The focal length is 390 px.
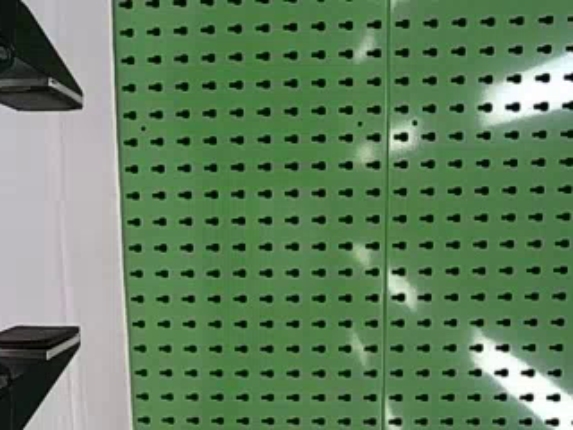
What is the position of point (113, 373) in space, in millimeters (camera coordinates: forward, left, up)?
(664, 310, -285)

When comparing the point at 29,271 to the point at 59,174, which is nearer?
the point at 29,271

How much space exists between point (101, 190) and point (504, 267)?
735 millimetres

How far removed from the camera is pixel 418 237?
2.409 ft

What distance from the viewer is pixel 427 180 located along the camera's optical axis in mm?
730

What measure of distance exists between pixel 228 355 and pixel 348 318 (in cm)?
24.0

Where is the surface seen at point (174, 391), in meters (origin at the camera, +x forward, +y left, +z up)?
(0.734, 0.219, -0.345)

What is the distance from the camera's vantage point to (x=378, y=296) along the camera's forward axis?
0.737 meters

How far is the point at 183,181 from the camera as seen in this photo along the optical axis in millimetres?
711

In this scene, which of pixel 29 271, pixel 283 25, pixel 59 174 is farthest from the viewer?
pixel 283 25

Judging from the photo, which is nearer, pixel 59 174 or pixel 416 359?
pixel 59 174

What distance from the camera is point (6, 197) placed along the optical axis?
39.0 centimetres

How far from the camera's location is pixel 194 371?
2.412 feet

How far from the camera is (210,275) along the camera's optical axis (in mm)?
726

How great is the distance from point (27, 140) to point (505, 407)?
907mm

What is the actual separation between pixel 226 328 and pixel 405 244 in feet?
1.222

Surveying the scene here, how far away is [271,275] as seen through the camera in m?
0.734

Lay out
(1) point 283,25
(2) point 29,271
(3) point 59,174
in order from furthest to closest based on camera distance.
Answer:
(1) point 283,25 > (3) point 59,174 > (2) point 29,271

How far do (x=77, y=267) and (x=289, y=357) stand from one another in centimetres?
41.5

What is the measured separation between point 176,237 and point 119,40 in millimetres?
378

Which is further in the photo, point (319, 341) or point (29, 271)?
point (319, 341)

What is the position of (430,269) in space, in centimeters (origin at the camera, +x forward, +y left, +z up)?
(74.2, -26.6, -10.2)

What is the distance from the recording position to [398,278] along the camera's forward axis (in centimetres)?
73.7
